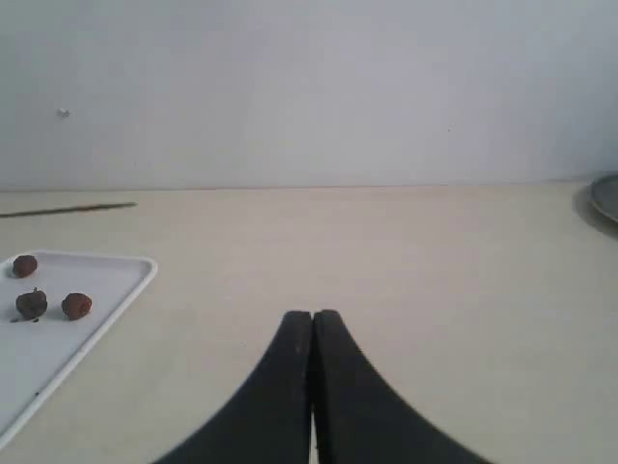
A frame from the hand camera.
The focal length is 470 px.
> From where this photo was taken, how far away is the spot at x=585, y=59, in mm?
I'd estimate 575 millimeters.
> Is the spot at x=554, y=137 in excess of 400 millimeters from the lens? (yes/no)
yes
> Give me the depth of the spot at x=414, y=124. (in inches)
25.2 inches.
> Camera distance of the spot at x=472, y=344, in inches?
15.5 inches from the camera.
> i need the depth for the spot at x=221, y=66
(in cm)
The depth is 63.7 centimeters.
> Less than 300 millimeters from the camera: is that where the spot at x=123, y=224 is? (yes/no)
no
